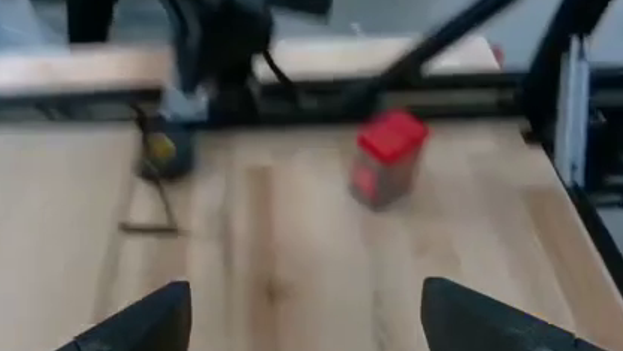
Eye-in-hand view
Query: Is the surface at (454,309) at less than 6 cm from the camera? Return a boolean.
Result: False
Query: closest to cam between the surface at (395,126) and the surface at (501,168)?
Result: The surface at (395,126)
Query: Does the surface at (483,263) lie beyond 20 cm of the camera? Return a boolean.
Result: True
Query: What distance is the surface at (242,139) from the camera at in centimeters?
Result: 58.0 cm
Query: What is the distance between the camera and the surface at (115,148) in centimeters?
Result: 56.1 cm
